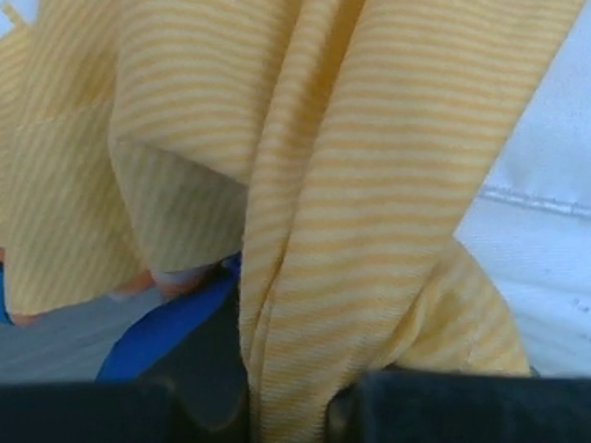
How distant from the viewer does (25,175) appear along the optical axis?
131mm

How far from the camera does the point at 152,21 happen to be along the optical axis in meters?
0.105

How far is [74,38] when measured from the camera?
125 mm

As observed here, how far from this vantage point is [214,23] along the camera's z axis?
0.352 ft

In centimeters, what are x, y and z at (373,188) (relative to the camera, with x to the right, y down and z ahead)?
(1.0, -0.4, 9.1)

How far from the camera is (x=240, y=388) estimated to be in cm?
7.8

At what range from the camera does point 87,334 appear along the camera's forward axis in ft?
1.487

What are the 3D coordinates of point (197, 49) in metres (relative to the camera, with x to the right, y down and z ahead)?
(-0.015, -0.026, 0.106)

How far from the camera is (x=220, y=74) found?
0.107 m

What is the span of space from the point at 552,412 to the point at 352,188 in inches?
2.33

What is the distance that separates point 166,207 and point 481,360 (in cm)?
5.9

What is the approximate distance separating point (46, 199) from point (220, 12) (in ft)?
0.172

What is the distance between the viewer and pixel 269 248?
0.309 ft

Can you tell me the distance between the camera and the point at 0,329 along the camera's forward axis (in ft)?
1.495

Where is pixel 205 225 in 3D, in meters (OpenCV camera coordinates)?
(-0.016, 0.001, 0.125)
